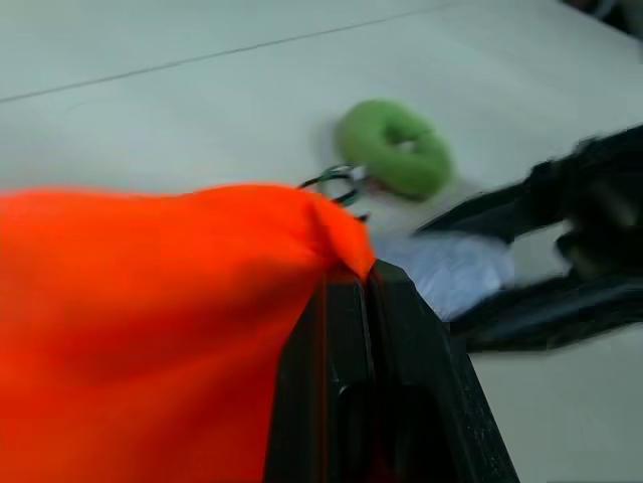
the spot at column 353, row 31 ↔ the spot at column 415, row 334 distance (centimetres) = 36.8
the round green disc @ column 393, row 158 distance to camera (centimetres) = 22.9
the spot at column 476, row 385 camera distance (centimetres) = 6.1
depth reading for the spot at column 353, row 31 (centimetres) = 36.6
Distance (the spot at column 385, row 161, the round green disc @ column 393, row 158) (centimetres) = 0.5
3D distance between the spot at column 312, row 164 and the spot at column 545, row 168 (centimetres) = 12.6
